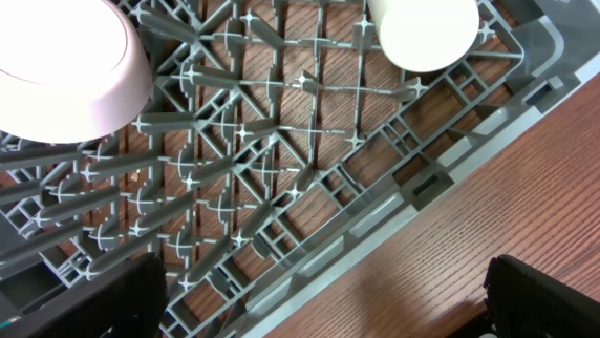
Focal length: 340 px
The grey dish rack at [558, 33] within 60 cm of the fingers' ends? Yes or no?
Yes
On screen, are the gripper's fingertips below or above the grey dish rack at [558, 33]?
Below
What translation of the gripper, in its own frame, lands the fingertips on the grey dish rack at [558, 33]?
16.0 cm to the right, then 4.6 cm up, then 17.5 cm forward
